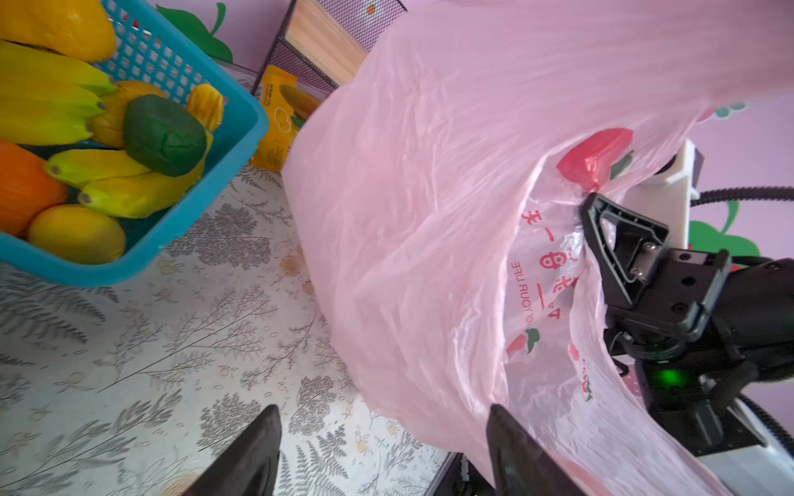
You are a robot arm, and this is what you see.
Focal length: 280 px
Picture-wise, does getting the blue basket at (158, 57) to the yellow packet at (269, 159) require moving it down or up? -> down
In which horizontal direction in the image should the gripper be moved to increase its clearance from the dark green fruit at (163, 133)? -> right
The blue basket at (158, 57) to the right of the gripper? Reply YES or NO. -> NO.
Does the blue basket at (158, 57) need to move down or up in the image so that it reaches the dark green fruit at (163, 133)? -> down
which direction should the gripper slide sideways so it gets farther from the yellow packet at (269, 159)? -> right
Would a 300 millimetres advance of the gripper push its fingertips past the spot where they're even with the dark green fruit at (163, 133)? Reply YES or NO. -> YES.
